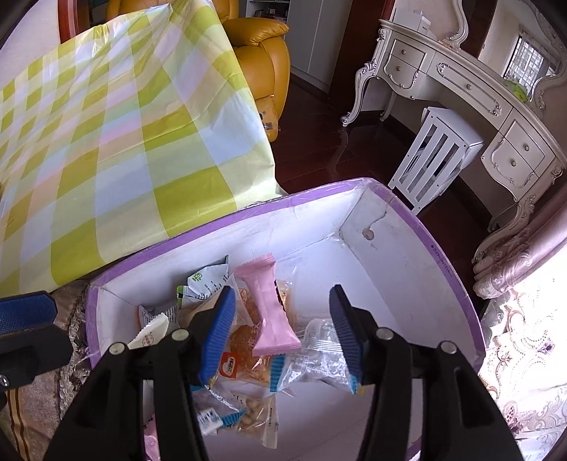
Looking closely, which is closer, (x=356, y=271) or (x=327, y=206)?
(x=327, y=206)

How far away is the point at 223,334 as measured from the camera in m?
0.094

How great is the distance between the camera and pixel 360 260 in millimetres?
303

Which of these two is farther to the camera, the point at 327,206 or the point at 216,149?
the point at 327,206

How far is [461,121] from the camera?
72.6cm

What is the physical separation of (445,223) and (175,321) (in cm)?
133.4

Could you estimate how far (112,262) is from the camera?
14.2 cm

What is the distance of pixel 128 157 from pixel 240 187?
12.5cm

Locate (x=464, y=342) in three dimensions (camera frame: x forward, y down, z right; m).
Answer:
(0.163, 0.118, 0.195)

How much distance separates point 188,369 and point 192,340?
0.012 meters

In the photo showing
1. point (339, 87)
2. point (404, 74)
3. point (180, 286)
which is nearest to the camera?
point (180, 286)

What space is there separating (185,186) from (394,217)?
210mm

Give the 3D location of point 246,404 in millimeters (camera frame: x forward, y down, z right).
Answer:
(181, 179, -39)

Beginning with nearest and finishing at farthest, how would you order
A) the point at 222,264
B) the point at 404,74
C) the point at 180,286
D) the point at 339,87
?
1. the point at 180,286
2. the point at 222,264
3. the point at 404,74
4. the point at 339,87

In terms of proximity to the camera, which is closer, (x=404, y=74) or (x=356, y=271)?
(x=356, y=271)

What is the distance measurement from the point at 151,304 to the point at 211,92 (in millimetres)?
243

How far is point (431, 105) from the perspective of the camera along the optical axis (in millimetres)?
1119

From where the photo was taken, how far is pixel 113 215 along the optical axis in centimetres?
14.1

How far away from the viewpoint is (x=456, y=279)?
0.176 metres

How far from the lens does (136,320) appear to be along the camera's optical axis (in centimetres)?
20.0

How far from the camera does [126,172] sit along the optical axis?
16.5cm

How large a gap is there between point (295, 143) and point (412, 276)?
111.8 cm

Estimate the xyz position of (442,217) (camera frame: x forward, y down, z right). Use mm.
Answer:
(1067, -82, 913)
